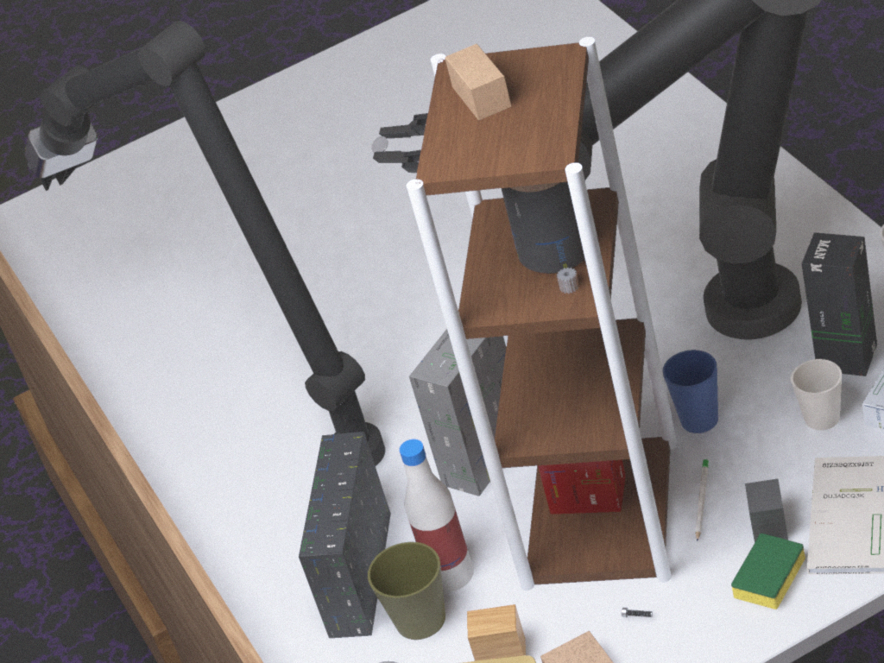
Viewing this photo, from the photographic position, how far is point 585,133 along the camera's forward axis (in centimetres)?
280.7

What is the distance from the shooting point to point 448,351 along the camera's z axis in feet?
9.540

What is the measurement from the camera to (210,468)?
3.144 meters

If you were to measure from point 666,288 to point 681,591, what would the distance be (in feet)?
1.882

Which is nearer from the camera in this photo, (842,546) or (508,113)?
(508,113)

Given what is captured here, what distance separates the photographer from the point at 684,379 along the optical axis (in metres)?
2.995

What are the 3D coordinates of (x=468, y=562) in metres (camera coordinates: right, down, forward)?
(0.033, 0.293, 2.869)

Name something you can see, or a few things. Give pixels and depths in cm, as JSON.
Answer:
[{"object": "pencil", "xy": [701, 498], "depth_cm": 289.2}, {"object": "sponge", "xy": [768, 571], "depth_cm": 275.2}]

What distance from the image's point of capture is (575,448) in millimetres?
2691

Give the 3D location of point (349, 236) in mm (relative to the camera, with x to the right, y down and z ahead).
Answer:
(-142, -145, 3467)

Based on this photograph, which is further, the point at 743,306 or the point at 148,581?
the point at 148,581

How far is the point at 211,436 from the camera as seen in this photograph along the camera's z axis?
3193 millimetres

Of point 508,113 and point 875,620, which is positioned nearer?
point 508,113

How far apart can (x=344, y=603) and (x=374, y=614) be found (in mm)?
70

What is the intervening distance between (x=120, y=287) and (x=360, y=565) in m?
0.857

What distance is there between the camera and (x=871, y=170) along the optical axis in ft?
14.564

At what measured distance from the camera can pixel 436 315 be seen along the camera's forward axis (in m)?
3.284

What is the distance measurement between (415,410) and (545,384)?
15.57 inches
